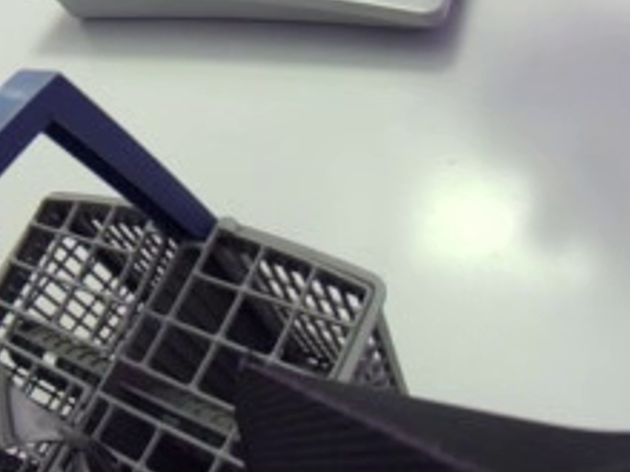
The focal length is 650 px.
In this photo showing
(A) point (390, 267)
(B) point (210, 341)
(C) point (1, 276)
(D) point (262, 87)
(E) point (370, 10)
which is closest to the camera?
(B) point (210, 341)

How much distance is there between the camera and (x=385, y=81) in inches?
15.39

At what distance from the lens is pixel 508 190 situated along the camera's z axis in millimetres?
331

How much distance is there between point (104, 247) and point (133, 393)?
6.0 cm

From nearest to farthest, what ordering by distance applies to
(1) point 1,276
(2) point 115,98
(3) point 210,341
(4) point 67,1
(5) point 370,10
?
(3) point 210,341 → (1) point 1,276 → (5) point 370,10 → (2) point 115,98 → (4) point 67,1

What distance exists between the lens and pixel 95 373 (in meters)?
0.200

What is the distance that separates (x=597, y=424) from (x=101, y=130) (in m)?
0.237

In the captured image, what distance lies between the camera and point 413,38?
401mm

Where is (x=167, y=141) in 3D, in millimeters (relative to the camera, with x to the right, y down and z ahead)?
(-96, -63, 417)

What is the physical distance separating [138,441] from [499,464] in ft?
0.513

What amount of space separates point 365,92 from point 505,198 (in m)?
0.113

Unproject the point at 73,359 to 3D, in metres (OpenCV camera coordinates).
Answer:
(-0.081, 0.043, 0.207)

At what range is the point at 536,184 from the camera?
1.075 ft

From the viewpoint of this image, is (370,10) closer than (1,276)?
No

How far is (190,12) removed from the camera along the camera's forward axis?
0.465 meters

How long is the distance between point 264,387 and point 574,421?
0.217 metres

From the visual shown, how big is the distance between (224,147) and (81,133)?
0.246 m

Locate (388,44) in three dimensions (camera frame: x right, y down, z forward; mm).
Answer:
(52, -120, 405)

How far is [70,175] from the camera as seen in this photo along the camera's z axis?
42.8cm

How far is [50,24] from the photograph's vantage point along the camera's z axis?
54.2cm

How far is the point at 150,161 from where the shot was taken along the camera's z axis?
183 mm

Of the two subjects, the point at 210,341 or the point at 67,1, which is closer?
the point at 210,341
